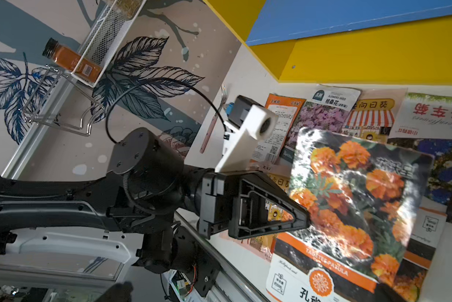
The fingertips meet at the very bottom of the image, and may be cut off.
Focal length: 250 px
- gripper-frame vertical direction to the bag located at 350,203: Down
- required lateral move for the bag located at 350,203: Right
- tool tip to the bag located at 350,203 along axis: 11.3 centimeters
